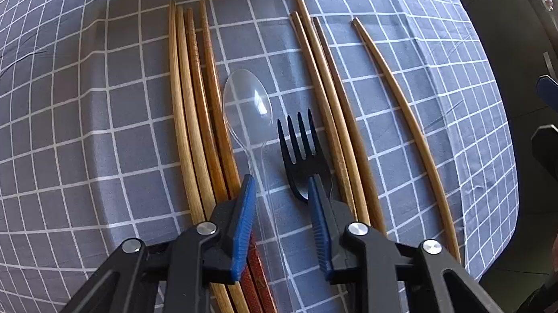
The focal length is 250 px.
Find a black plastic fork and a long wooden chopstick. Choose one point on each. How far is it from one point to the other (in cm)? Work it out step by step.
Black plastic fork: at (299, 171), depth ~ 13.9 cm
Long wooden chopstick: at (375, 209), depth ~ 14.3 cm
Gap across the image ~ 5.7 cm
Depth gap = 14.3 - 13.9 = 0.4 cm
Straight-line distance = sqrt(gap across the image**2 + depth gap**2) = sqrt(5.7**2 + 0.4**2) = 5.7 cm
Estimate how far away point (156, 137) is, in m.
0.127
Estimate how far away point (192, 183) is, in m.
0.123
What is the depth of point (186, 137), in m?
0.129
